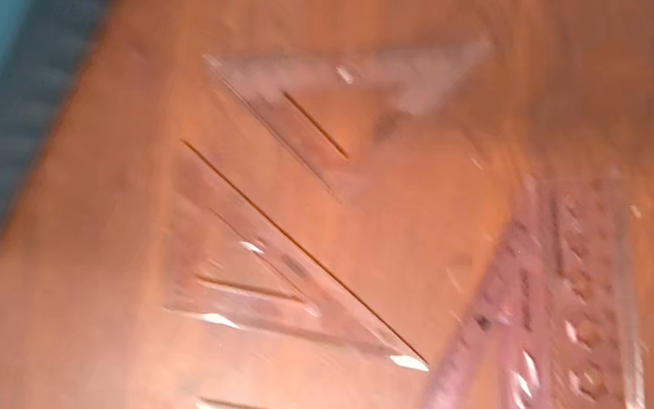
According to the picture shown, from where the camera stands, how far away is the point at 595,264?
0.212 m

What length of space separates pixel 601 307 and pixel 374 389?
0.099 meters

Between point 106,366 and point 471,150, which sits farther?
point 106,366

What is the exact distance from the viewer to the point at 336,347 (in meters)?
0.232

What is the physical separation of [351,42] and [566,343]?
0.483 feet

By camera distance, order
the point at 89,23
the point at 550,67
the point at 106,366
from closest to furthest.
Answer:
the point at 550,67, the point at 89,23, the point at 106,366

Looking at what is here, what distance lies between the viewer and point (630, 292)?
0.211 meters

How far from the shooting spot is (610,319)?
0.698 feet

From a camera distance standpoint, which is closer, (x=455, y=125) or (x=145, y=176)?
(x=455, y=125)

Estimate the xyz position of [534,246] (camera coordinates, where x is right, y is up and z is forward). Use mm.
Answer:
(85, -16, 216)

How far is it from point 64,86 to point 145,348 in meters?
0.118

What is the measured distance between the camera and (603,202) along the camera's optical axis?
0.210 meters

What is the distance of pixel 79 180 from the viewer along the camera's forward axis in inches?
9.82

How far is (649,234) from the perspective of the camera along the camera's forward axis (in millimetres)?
208

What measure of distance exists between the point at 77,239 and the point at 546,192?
213mm

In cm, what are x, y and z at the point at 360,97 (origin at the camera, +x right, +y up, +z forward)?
(1.5, 4.3, 22.4)

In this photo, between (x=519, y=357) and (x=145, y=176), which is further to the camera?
(x=145, y=176)

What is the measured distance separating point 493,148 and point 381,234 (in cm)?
5.7

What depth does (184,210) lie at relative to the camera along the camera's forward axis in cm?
24.1

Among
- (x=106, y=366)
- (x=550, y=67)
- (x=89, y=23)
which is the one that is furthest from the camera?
(x=106, y=366)

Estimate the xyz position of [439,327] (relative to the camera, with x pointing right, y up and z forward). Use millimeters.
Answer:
(48, -48, 224)

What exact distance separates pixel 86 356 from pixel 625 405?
0.239 metres

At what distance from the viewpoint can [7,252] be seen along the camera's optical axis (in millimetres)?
259
